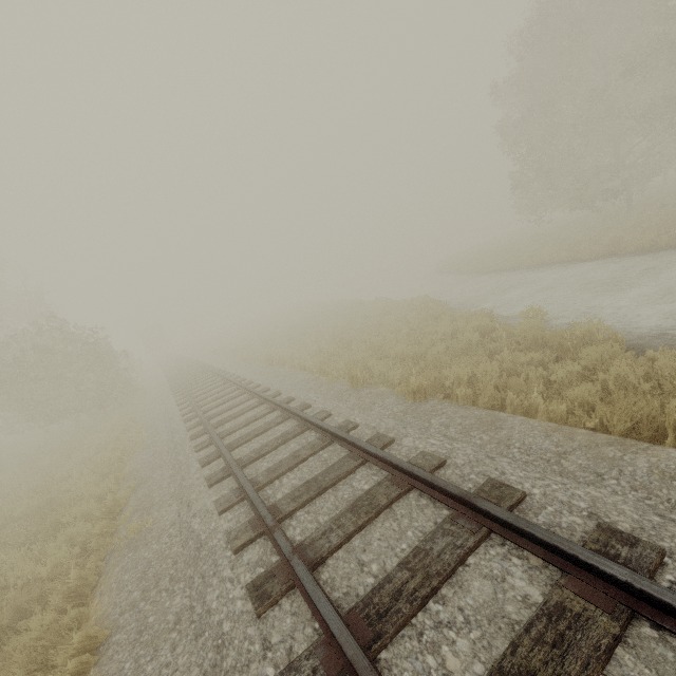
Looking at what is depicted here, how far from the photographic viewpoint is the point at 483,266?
74.8 feet

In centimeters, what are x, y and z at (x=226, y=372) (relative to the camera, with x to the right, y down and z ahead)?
(-515, 159, 1563)

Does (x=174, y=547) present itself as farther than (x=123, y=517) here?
No

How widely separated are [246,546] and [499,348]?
6937mm

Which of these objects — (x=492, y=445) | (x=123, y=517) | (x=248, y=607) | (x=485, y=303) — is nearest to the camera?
(x=248, y=607)

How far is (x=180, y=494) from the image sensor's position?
597 cm

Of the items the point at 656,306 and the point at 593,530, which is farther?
the point at 656,306

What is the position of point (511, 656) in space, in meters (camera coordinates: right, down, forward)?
(1.06, 1.94, 2.05)

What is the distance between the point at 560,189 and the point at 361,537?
29.1 m

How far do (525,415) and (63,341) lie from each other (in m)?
20.2

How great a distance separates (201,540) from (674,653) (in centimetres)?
452

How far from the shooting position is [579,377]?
224 inches

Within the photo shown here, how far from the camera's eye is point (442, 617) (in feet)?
8.07

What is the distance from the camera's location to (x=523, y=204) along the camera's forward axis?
99.8 feet

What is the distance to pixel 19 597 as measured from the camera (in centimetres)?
488

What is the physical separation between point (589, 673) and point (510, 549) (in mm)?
903

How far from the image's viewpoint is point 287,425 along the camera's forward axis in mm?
7020

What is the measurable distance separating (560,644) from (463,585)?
27.6 inches

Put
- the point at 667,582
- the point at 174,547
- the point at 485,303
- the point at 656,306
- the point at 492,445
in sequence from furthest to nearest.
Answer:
the point at 485,303 > the point at 656,306 > the point at 174,547 > the point at 492,445 > the point at 667,582

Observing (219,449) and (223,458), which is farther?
(219,449)

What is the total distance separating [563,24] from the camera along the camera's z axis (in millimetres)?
18484

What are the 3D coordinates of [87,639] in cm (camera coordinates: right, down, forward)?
(-263, 316, 354)

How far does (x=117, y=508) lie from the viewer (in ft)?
21.9
